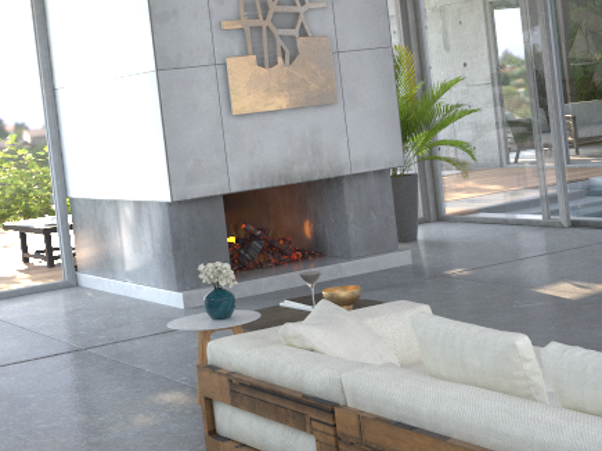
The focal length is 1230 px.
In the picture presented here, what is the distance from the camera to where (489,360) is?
367 cm

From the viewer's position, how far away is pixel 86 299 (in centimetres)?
970

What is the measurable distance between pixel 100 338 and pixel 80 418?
6.80ft

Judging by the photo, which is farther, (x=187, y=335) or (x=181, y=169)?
(x=181, y=169)

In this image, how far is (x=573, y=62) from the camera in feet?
35.2

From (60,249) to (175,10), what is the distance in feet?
9.25

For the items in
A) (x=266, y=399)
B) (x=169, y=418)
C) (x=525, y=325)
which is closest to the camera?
(x=266, y=399)

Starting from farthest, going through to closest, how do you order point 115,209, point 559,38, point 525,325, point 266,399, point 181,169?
point 559,38 > point 115,209 > point 181,169 > point 525,325 > point 266,399

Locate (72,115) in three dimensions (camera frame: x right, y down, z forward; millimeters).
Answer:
(-1907, -917, 10109)

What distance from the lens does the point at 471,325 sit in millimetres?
3811

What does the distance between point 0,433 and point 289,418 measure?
2048 mm

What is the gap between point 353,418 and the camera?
12.9 feet

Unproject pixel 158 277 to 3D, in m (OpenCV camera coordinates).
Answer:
(-1.06, 0.39, 9.14)

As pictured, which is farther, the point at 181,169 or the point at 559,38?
the point at 559,38

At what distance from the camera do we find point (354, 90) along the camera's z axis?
9.47 metres

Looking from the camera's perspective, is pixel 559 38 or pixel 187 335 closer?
pixel 187 335

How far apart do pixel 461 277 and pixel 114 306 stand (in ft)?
8.42

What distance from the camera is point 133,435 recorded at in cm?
552

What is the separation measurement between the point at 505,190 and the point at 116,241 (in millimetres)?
3868

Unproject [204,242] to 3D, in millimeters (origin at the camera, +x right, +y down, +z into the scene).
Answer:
(-712, 126, 8987)

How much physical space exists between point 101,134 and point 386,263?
8.06 ft

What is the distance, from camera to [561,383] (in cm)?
339

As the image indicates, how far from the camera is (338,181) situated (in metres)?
9.65
